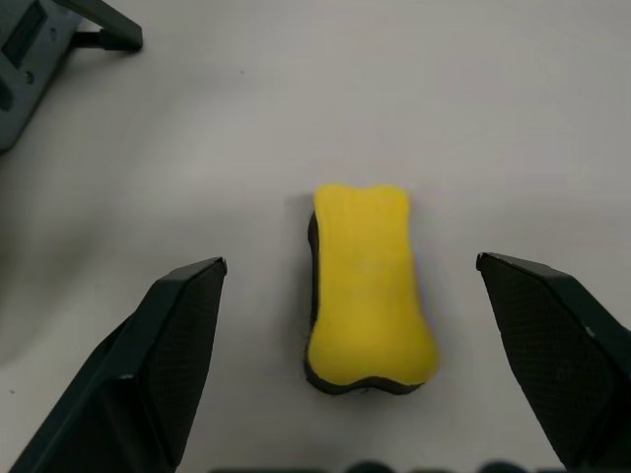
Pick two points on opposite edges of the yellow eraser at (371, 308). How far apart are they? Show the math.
Real size ~ 7.0 cm
Edges: (371, 187), (371, 386)
Apparent size = 386 - 187 = 199 px
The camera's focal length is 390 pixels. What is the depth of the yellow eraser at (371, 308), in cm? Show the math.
Depth = focal length * real size / apparent size = 390 * 7.0 / 199 = 13.7 cm
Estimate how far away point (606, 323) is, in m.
0.066
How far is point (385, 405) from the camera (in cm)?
12.8
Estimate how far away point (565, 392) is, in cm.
6.9
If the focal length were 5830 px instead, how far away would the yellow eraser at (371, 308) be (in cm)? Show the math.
Depth = focal length * real size / apparent size = 5830 * 7.0 / 199 = 205.1 cm
